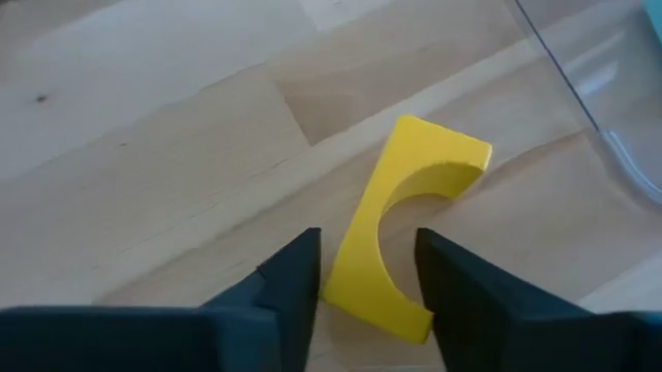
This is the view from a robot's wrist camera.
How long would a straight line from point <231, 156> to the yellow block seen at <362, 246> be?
Roughly 7.1 cm

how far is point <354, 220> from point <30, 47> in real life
Roughly 17.1 cm

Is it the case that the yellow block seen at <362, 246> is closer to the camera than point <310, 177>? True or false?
True

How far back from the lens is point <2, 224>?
Roughly 12.5 cm

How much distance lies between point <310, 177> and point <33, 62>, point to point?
Roughly 13.7 cm

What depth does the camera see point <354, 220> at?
Roughly 9.4 cm

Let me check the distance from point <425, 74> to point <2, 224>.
Roughly 17.8 cm

